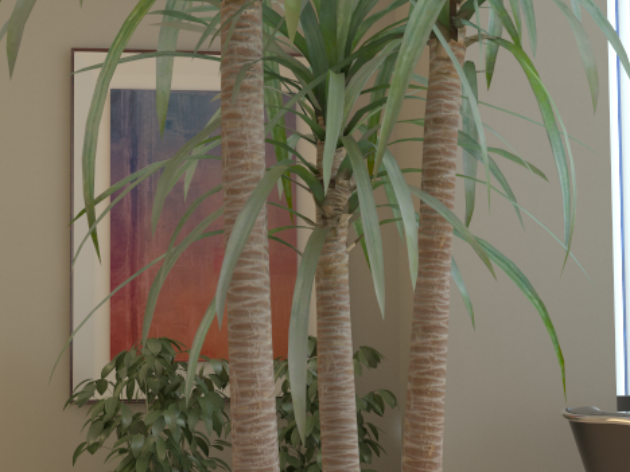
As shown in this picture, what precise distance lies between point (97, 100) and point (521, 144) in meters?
4.02

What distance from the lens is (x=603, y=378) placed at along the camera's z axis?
16.9 ft

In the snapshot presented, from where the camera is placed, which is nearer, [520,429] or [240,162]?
[240,162]

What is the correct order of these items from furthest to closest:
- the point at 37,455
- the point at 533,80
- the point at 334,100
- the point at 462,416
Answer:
the point at 37,455, the point at 462,416, the point at 533,80, the point at 334,100

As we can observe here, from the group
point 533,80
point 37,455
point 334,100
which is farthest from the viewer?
point 37,455

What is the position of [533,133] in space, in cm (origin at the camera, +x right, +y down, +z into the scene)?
(96, -45, 520)

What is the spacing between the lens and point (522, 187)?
17.0ft

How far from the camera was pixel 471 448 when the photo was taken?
5046 millimetres

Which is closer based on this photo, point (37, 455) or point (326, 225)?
point (326, 225)

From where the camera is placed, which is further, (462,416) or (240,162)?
(462,416)

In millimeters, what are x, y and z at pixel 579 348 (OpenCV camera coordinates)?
(1157, 495, 5137)

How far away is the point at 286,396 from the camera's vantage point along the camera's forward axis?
5.32 metres

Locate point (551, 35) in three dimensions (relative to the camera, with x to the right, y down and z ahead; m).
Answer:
(1.05, -0.89, 5.26)

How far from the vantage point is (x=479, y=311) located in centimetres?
510

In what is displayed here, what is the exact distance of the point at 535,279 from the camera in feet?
16.9

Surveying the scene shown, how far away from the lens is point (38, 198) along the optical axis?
5.87 meters

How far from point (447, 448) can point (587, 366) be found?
28.3 inches

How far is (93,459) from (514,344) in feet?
7.03

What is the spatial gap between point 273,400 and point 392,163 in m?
0.28

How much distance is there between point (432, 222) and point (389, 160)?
0.26ft

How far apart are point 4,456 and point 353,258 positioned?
1.95 meters

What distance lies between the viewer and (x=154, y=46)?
600cm

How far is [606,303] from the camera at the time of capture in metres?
5.17
